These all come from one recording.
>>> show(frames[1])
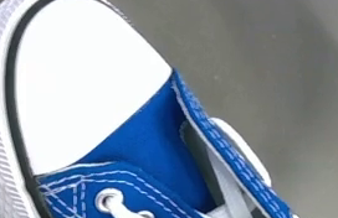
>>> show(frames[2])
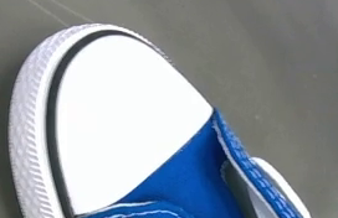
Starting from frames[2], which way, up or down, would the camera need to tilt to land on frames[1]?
down
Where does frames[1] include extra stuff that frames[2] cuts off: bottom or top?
bottom
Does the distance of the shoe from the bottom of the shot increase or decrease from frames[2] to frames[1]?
increase
